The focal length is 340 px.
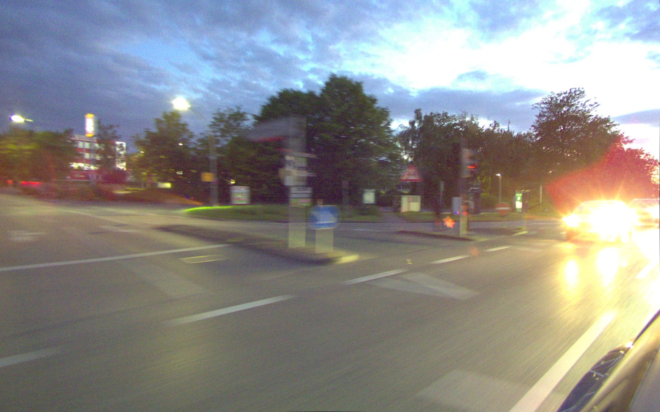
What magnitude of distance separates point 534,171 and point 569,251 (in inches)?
2067

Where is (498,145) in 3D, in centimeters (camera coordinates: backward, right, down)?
(-7107, 3613, -1140)

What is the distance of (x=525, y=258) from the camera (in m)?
8.75

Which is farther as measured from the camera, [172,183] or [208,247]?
[172,183]

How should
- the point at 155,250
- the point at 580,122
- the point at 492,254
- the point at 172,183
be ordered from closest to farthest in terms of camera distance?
1. the point at 492,254
2. the point at 155,250
3. the point at 172,183
4. the point at 580,122

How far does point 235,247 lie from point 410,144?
4391cm

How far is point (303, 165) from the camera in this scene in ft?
105

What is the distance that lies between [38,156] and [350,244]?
45.6 m

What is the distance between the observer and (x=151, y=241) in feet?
38.9

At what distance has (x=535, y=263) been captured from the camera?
787 cm

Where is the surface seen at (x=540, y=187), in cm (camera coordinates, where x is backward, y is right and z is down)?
(-3942, 2484, -160)

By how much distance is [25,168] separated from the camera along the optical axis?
144ft

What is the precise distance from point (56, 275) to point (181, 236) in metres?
6.13

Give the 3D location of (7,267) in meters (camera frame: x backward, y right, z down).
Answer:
(-7.71, -7.18, 1.44)

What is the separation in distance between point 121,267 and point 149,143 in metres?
40.5

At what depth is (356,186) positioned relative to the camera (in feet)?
105

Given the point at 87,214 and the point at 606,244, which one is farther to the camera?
the point at 87,214

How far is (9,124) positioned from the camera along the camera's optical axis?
250ft

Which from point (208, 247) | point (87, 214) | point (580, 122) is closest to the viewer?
point (208, 247)

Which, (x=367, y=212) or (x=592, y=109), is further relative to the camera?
(x=592, y=109)

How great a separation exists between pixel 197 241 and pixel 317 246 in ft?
14.8

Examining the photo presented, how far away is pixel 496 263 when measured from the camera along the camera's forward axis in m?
8.05

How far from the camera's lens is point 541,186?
130ft
